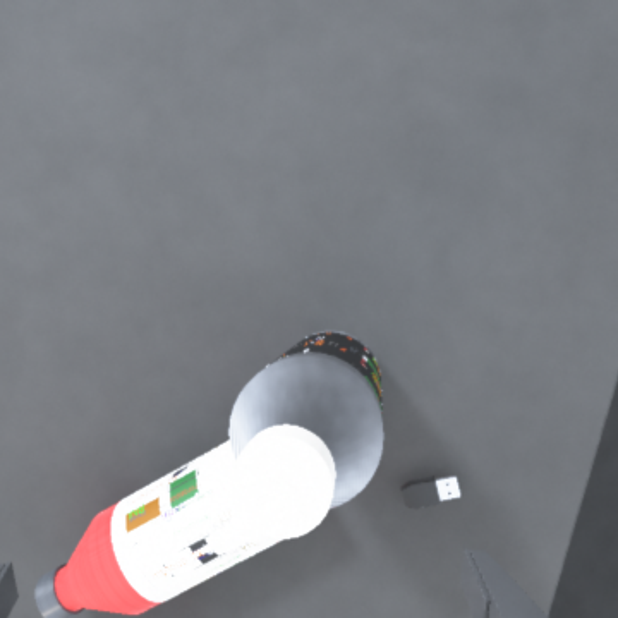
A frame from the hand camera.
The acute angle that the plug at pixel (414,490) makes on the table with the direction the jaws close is 13 degrees.
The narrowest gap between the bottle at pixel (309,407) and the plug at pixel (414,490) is 47 millimetres.
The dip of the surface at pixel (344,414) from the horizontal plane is 66 degrees.
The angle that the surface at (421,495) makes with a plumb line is 89 degrees.
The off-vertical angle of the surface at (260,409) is 24 degrees.
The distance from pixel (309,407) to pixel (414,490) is 179 millimetres.
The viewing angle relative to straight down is 7 degrees.
